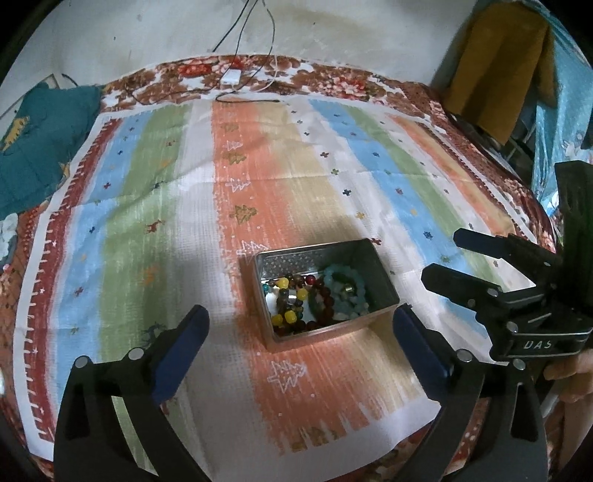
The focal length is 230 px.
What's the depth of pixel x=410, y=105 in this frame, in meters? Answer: 0.872 meters
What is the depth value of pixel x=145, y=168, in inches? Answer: 13.8 inches
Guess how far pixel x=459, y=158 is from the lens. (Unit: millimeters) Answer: 718 millimeters
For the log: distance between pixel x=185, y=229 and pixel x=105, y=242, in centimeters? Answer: 14.1 centimeters
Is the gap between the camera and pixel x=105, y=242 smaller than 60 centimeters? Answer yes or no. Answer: yes
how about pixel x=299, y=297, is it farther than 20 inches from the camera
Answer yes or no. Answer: no
